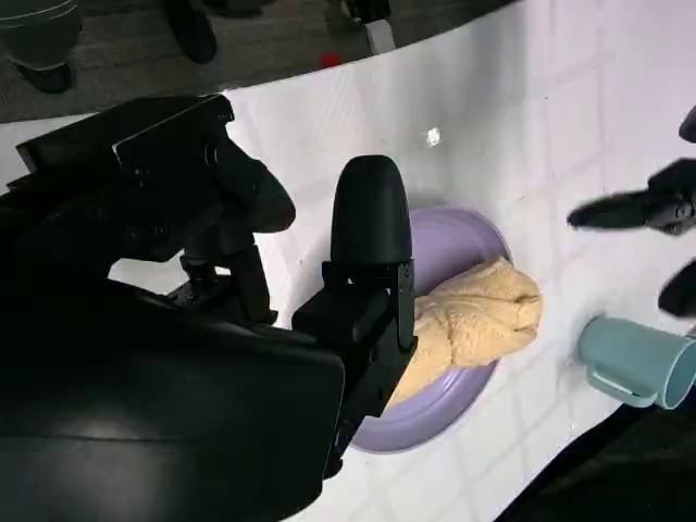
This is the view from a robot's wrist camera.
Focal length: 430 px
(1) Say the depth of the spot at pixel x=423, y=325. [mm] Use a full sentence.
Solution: The distance between the lens and the spot at pixel x=423, y=325 is 294 mm.
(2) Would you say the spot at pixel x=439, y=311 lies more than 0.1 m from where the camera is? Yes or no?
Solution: Yes
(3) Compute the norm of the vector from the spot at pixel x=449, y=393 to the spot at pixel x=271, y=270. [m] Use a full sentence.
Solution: The 3D distance between the spot at pixel x=449, y=393 and the spot at pixel x=271, y=270 comes to 0.209 m.
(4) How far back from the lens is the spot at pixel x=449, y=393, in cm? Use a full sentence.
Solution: The camera sees the spot at pixel x=449, y=393 at a depth of 38.2 cm.
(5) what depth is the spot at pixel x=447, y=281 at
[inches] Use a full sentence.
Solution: The distance from the camera to the spot at pixel x=447, y=281 is 13.4 in.
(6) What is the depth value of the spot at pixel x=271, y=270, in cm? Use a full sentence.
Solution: Along the camera's viewing axis, the spot at pixel x=271, y=270 is 27.4 cm out.
